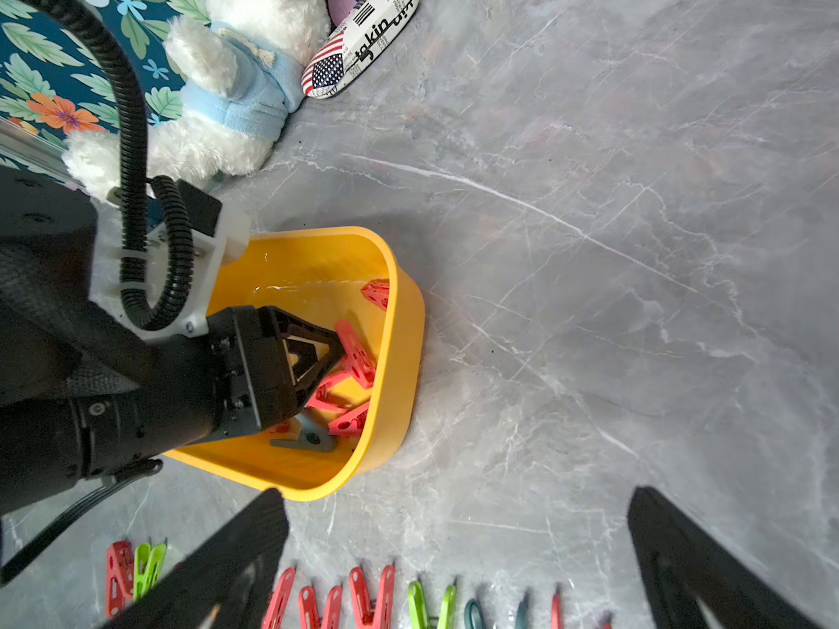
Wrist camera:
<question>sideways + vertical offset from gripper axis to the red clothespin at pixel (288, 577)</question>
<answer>The gripper should go 120 millimetres to the left and 196 millimetres down.</answer>
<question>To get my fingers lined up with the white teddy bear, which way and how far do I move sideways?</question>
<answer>Close to 200 millimetres to the left.</answer>
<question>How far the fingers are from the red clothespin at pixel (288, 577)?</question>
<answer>Approximately 245 millimetres.</answer>
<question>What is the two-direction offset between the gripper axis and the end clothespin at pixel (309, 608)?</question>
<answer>The sideways and vertical offset from the gripper's axis to the end clothespin at pixel (309, 608) is 99 millimetres to the left and 199 millimetres down.</answer>
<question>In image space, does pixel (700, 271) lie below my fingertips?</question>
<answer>No.</answer>
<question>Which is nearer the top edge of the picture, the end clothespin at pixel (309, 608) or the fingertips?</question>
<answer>The fingertips are nearer the top of the picture than the end clothespin at pixel (309, 608).</answer>
